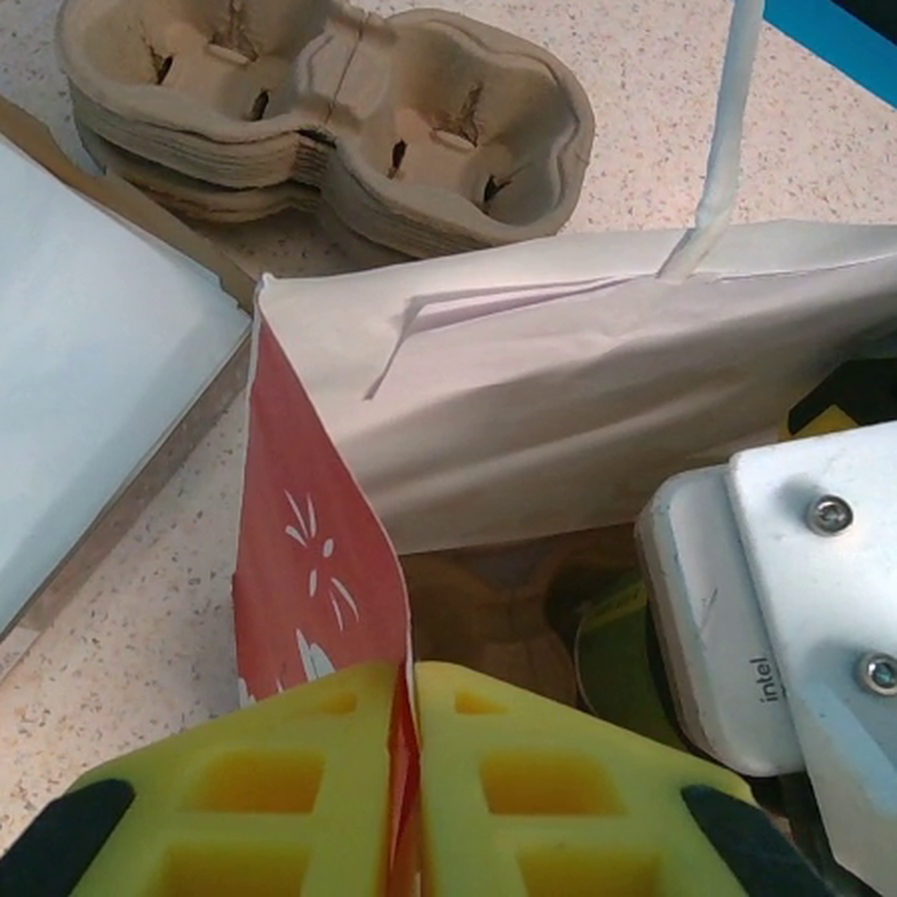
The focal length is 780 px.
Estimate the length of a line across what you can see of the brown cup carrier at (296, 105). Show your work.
Real size: about 21.0 cm
Edge pixels: (61, 17), (571, 208)
Size in pixels = sqrt((571 - 61)^2 + (208 - 17)^2) = 545 px
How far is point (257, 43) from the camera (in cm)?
34.5
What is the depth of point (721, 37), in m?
0.492
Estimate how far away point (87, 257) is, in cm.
32.4
